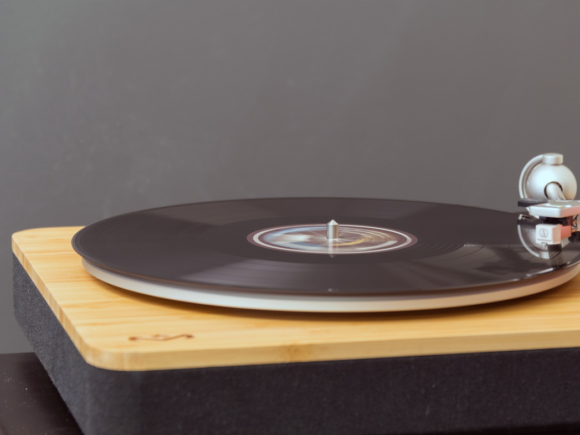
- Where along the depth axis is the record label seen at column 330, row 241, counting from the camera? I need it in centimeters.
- 74.6 centimeters
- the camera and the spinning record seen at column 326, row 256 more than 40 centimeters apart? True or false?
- true
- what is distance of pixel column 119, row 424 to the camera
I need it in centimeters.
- 56.2 centimeters
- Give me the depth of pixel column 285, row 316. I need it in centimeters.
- 61.3 centimeters
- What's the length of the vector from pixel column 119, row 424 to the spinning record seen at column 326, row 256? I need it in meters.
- 0.169 meters
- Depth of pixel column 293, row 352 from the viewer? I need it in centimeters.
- 57.3 centimeters
